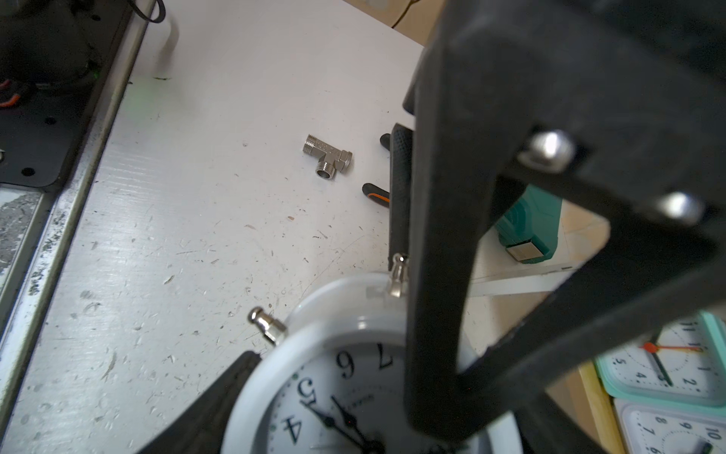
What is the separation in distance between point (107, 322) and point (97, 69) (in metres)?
0.192

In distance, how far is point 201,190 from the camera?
0.235 m

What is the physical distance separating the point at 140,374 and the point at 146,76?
24.2 centimetres

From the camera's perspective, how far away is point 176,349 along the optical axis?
0.653ft

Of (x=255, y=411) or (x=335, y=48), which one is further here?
(x=335, y=48)

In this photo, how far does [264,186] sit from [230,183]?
31mm

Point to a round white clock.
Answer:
(321, 392)

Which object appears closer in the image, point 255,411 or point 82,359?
point 255,411

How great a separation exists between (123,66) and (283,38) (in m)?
0.171

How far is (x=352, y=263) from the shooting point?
0.286 metres

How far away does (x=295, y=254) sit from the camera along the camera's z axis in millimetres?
260

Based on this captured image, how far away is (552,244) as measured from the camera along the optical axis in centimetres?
40.8

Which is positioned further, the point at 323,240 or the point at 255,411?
the point at 323,240

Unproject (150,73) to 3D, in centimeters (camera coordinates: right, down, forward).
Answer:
(-20.8, -13.1, 24.1)

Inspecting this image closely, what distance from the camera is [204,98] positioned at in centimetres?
25.9

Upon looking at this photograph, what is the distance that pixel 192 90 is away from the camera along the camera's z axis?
25.5 cm

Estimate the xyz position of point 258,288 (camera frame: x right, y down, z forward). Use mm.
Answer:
(-103, 58, 236)

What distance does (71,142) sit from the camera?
19.4 centimetres
